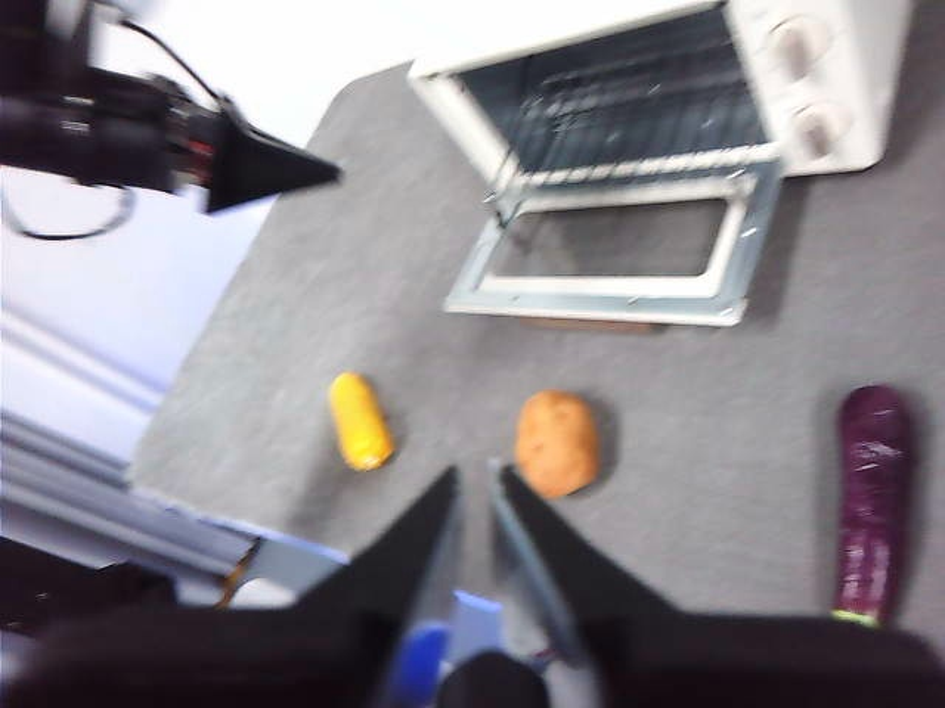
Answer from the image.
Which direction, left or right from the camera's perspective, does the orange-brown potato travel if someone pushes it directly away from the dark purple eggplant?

left

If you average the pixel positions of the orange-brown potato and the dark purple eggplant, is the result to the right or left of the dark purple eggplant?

left

